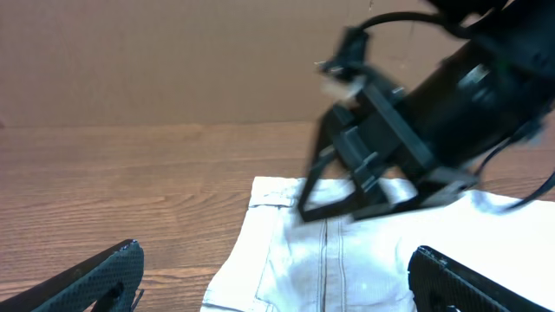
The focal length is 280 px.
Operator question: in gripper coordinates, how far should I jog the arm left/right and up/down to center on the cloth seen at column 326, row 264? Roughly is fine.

right 5 cm, then down 16 cm

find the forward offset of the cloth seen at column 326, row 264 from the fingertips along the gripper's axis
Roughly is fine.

14 cm

